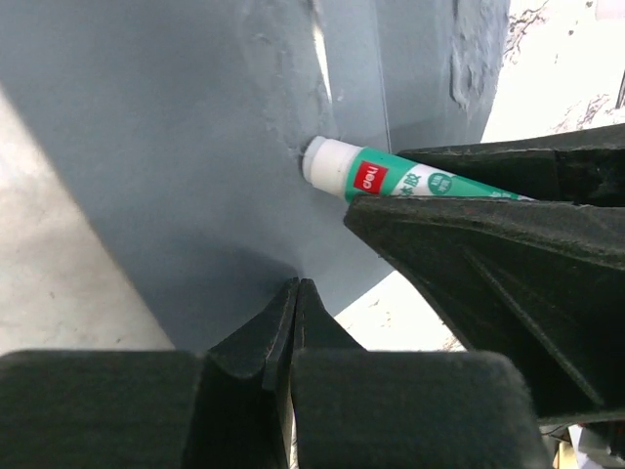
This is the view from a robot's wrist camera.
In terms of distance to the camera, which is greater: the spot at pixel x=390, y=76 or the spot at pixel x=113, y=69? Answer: The spot at pixel x=390, y=76
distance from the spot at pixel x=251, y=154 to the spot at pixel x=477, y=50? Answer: 11.8 cm
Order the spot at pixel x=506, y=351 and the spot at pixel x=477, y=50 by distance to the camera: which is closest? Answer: The spot at pixel x=506, y=351
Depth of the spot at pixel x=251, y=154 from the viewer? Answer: 11.7 cm
